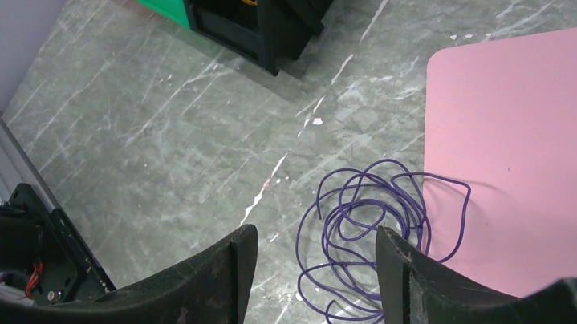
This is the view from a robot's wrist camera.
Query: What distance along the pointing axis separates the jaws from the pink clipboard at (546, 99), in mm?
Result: 106
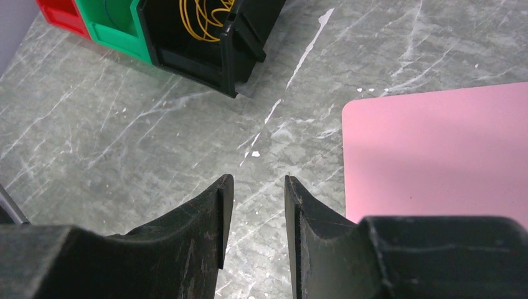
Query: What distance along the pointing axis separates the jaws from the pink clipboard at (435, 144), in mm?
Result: 69
